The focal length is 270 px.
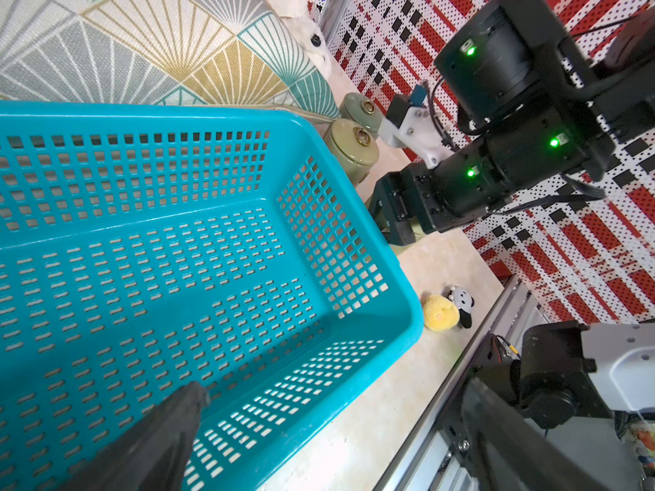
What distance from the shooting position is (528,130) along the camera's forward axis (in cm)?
19.4

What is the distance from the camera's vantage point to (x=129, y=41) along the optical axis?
0.216m

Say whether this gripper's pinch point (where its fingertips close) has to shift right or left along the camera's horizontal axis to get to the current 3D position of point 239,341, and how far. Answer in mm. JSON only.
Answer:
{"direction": "left", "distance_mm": 87}

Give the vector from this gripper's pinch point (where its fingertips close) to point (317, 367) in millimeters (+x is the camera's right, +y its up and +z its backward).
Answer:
(-9, -52, -150)

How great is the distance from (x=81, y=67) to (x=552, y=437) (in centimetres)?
66.4

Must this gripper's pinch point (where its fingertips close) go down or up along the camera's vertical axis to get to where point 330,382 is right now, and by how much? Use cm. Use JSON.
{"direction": "down", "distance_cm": 4.7}

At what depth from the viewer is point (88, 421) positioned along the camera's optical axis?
200 mm

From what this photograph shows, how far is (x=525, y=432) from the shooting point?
6.9 centimetres

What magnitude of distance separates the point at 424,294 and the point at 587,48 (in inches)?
17.36

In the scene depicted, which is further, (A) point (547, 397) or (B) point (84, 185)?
(A) point (547, 397)

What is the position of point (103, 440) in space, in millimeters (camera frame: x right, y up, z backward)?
(-161, -132, -199)

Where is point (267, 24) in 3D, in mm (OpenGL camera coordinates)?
(-65, 223, -295)

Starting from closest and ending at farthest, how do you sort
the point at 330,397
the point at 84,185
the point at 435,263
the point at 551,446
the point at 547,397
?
the point at 551,446 < the point at 330,397 < the point at 84,185 < the point at 547,397 < the point at 435,263

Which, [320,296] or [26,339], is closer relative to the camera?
[26,339]

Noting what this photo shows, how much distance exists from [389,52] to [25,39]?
0.661 m

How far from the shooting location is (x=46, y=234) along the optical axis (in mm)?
236

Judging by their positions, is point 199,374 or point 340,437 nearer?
point 199,374

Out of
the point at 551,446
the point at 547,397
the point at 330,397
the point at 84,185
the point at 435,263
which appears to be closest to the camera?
the point at 551,446

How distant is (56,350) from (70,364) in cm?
1.5

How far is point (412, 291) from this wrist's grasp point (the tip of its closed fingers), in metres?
0.192

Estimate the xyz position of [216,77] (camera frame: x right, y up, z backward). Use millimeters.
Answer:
(-109, 155, -270)

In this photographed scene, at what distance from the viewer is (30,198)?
21.2 centimetres

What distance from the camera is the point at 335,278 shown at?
12.84 inches

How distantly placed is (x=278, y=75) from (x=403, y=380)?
0.375 m

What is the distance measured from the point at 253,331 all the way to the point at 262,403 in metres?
0.079

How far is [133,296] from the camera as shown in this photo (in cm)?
24.8

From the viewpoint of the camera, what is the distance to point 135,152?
0.230 m
